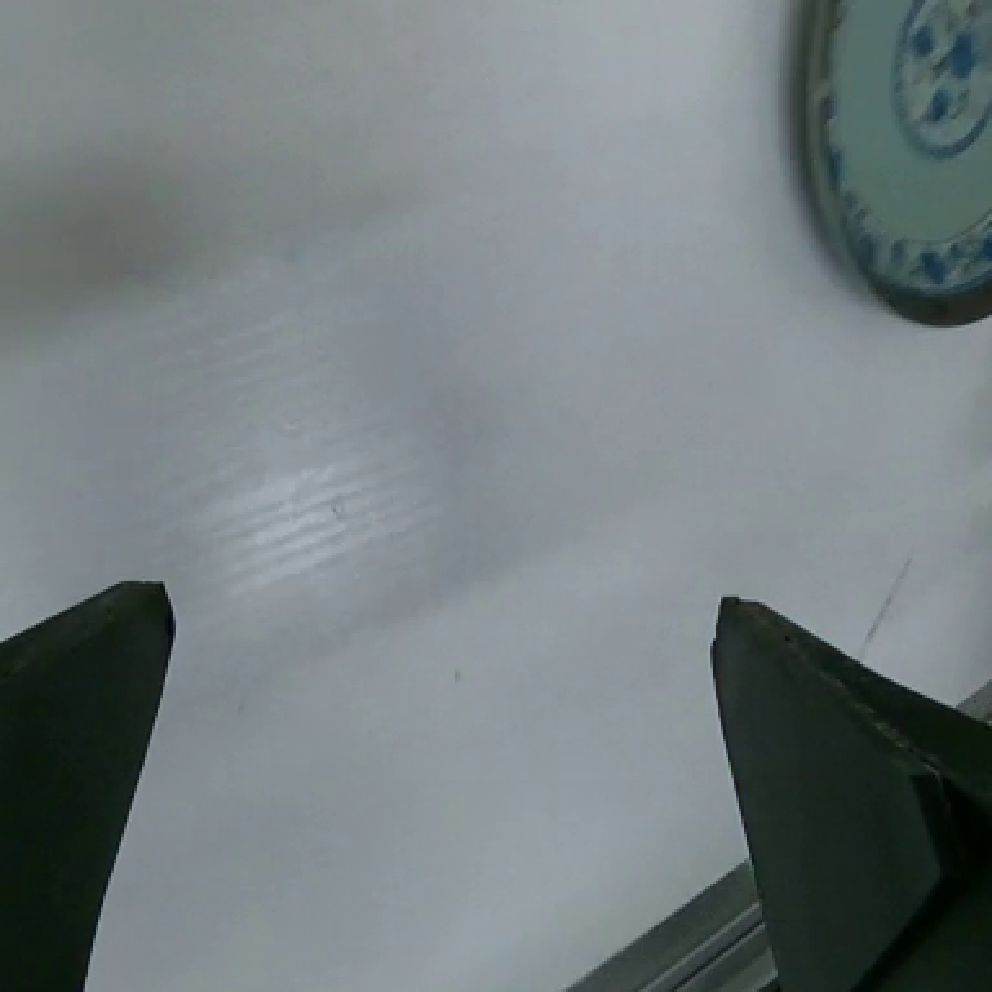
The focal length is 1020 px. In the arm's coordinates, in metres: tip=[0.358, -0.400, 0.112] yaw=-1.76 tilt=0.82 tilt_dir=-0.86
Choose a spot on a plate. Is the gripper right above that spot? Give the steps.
Plate: pixel (972, 58)
Where the gripper would land: (220, 480)
Gap right in the image ≈ 0.241 m
Gap up in the image ≈ 0.104 m
Image right, in the arm's axes = (cos(yaw), sin(yaw)) = (cos(-1.76), sin(-1.76)) = (-0.188, -0.982)
Image up, in the arm's axes = (-sin(yaw), cos(yaw)) = (0.982, -0.188)
Move = gap right * image right + gap up * image up = 0.241 * (-0.188, -0.982) + 0.104 * (0.982, -0.188) = (0.057, -0.256) m
Goal = tip + move = (0.358, -0.400) + (0.057, -0.256) = (0.415, -0.656) m
Length of the move = sqrt(0.057^2 + (-0.256)^2) = 0.262 m
Lined up (within 0.02 m)? 0.262 >= 0.02, so no
